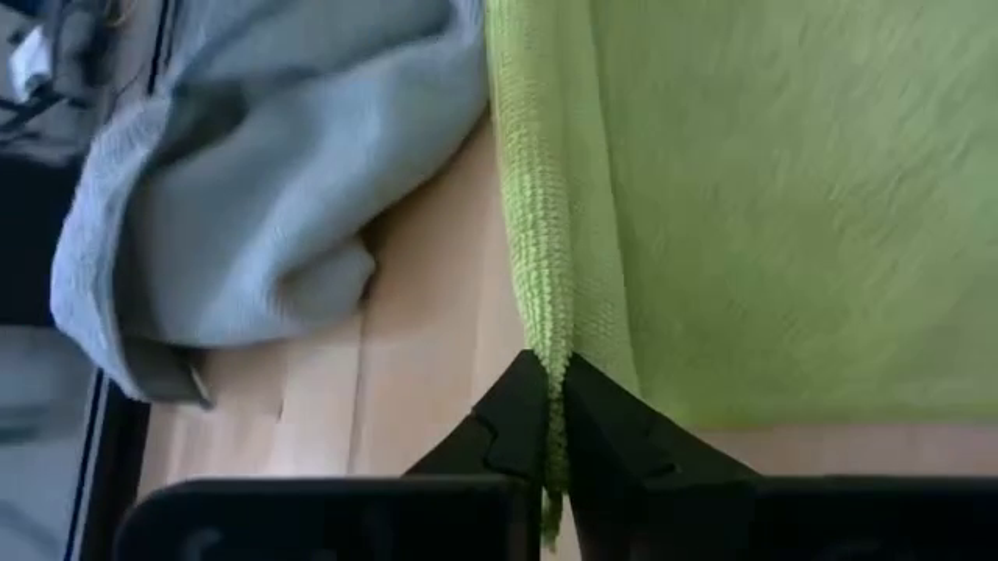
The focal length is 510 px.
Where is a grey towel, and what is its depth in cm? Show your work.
Position in the image: (317, 106)
Edge pixels: (151, 97), (355, 231)
Size in pixels = √((355 − 151)² + (231 − 97)²) = 244 px
Physical size ≈ 8.4 cm
Distance = focal length × physical size / size in pixels = 510 × 8.4 / 244 = 17.6 cm
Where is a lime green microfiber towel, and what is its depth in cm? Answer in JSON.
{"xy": [750, 139], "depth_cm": 12.4}
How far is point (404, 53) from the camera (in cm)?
15.3
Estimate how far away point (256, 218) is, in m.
0.173
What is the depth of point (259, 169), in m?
0.173
